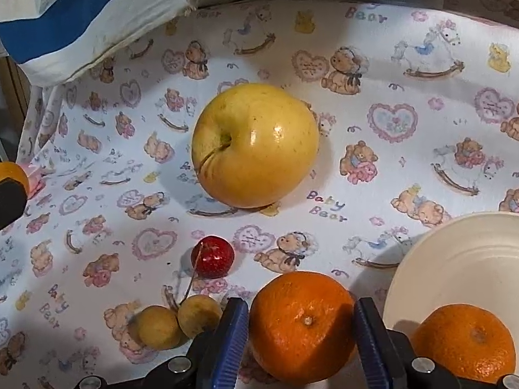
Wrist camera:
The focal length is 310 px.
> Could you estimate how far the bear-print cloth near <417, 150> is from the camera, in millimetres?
215 millimetres, roughly.
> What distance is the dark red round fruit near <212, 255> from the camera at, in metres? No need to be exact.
Close to 0.18 metres.
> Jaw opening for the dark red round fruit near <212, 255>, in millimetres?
Looks like 27 millimetres.
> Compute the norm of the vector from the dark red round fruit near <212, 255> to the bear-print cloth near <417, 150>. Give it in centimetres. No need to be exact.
Estimated: 16 centimetres.
